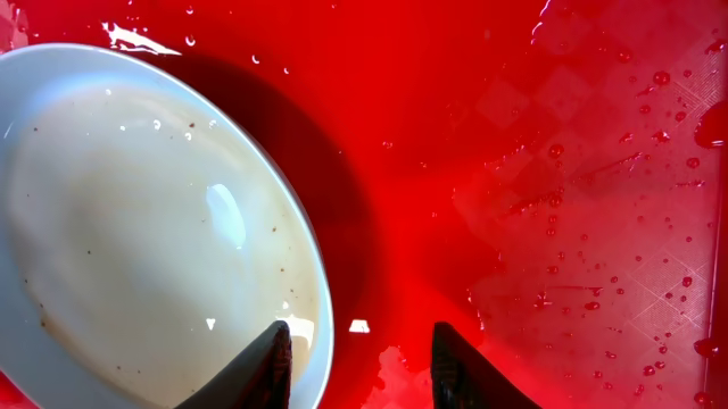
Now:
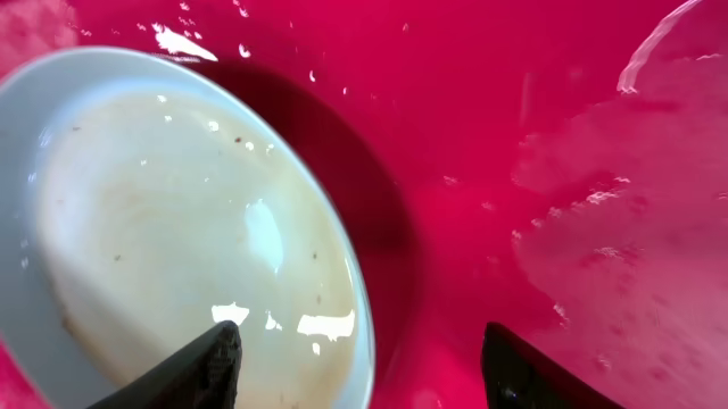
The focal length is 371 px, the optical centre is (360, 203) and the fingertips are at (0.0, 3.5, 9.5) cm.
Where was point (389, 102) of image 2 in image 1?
[327, 78]
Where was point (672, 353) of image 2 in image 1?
[601, 285]
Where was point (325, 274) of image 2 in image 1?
[285, 244]
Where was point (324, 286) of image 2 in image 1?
[285, 255]
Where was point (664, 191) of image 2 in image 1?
[576, 139]
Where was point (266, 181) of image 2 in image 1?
[222, 162]
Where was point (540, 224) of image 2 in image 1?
[474, 180]
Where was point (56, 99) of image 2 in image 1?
[13, 101]
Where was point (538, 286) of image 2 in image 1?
[478, 237]
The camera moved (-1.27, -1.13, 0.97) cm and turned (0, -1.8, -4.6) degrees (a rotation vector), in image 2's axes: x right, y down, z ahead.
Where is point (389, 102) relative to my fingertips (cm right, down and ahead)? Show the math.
Same point in image 1: (327, 78)
Lens distortion: small
Corrected for the turn = (327, 78) rotated by (0, 1.8, 4.6) degrees = (349, 76)
Disparity in x = 349 − 389 = -40 px
Pixels from centre = 349 − 360 = -11 px
Depth = (focal length × move right − pixels from centre × move ahead) / disparity = (371 × (-1.27) − (-11) × 0.97) / (-40) = (-471.17 − (-10.67)) / (-40) = -460.5 / (-40) = 11.5 cm
Right of the camera = (x − centre x) × depth / focal length = (389 − 360) × 11.5 / 371 = 0.9 cm
Down from the camera = (y − centre y) × depth / focal length = (102 − 203) × 11.5 / 371 = -3.1 cm
Offset = (right, down, depth) − fingertips = (0.9, -3.1, 11.5) − (0.0, 3.5, 9.5) = (0.9, -6.6, 2.0) cm
Between the fingers? no
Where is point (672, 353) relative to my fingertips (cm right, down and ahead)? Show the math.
Same point in image 1: (601, 285)
Lens distortion: small
Corrected for the turn = (601, 285) rotated by (0, 1.8, 4.6) degrees = (610, 307)
Disparity in x = 610 − 672 = -62 px
Pixels from centre = 610 − 360 = 250 px
Depth = (focal length × move right − pixels from centre × move ahead) / disparity = (371 × (-1.27) − 250 × 0.97) / (-62) = (-471.17 − 242.5) / (-62) = -713.67 / (-62) = 11.5 cm
Right of the camera = (x − centre x) × depth / focal length = (672 − 360) × 11.5 / 371 = 9.7 cm
Down from the camera = (y − centre y) × depth / focal length = (353 − 203) × 11.5 / 371 = 4.6 cm
Offset = (right, down, depth) − fingertips = (9.7, 4.6, 11.5) − (0.0, 3.5, 9.5) = (9.7, 1.1, 2.0) cm
Between the fingers? no
